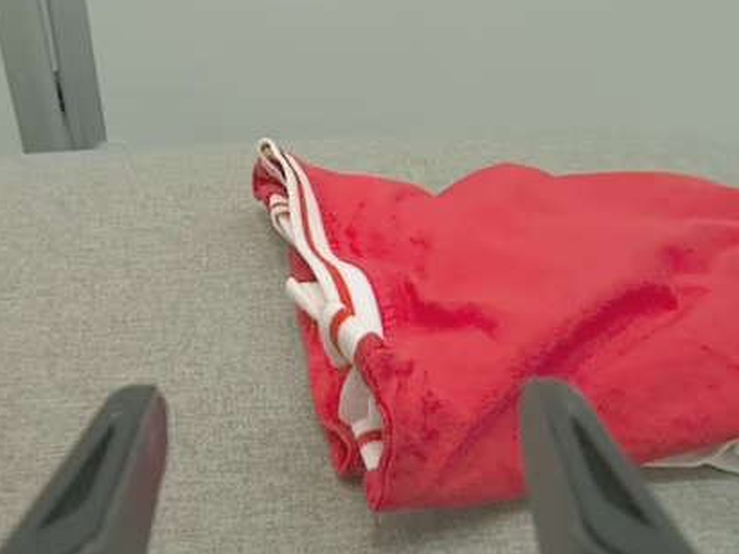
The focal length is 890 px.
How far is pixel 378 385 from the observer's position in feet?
0.692

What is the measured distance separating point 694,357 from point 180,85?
1.988ft

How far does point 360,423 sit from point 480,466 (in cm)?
3.3

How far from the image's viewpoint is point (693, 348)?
254 mm

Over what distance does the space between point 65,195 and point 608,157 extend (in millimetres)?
273

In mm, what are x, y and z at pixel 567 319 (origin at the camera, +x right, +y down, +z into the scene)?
(54, 12, 251)

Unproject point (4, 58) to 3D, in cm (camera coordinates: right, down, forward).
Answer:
(-30.1, -18.0, 72.3)

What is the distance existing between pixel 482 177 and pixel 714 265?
100 mm

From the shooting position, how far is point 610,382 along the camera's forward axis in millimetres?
245

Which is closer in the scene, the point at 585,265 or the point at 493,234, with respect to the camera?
the point at 585,265

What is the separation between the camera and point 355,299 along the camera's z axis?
0.275 metres

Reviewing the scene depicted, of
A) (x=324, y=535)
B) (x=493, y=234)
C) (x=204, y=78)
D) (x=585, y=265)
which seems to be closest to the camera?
(x=324, y=535)

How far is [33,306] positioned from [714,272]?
234 millimetres

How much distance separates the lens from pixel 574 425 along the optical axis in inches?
3.81

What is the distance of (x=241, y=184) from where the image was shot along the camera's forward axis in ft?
1.360

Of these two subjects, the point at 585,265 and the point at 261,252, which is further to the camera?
the point at 261,252

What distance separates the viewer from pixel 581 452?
94 millimetres

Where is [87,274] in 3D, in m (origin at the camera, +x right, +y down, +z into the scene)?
(-0.107, -0.001, 0.331)

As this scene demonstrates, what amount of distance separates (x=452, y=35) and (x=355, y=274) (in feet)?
1.784

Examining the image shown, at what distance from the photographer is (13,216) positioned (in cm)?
37.5

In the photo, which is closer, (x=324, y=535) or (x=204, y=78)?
(x=324, y=535)

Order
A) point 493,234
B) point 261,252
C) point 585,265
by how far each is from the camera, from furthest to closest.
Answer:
point 261,252 > point 493,234 > point 585,265

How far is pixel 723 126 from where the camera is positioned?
86.5 centimetres
